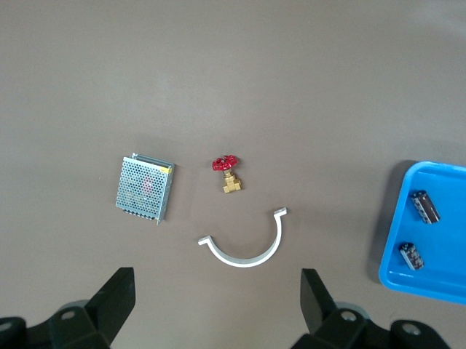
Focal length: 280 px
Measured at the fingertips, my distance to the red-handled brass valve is 0.41 metres.
